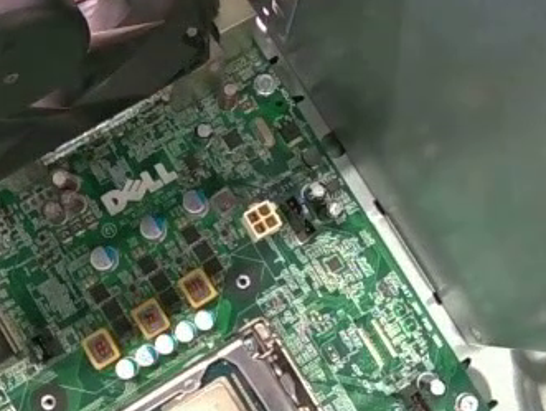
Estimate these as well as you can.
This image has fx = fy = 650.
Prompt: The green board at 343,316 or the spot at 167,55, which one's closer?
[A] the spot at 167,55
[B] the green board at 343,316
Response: [A] the spot at 167,55

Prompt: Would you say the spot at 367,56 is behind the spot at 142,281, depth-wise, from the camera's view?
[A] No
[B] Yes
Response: [A] No

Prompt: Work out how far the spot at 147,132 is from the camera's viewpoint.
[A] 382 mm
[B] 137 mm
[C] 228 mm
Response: [C] 228 mm

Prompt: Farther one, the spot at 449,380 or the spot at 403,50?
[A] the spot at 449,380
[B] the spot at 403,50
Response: [A] the spot at 449,380

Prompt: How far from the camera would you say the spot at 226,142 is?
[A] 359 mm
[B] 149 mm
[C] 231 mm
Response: [C] 231 mm

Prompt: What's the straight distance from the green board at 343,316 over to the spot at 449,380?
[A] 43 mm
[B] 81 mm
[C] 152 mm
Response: [A] 43 mm

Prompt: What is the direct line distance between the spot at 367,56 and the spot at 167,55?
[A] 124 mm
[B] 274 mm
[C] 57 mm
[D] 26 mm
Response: [C] 57 mm

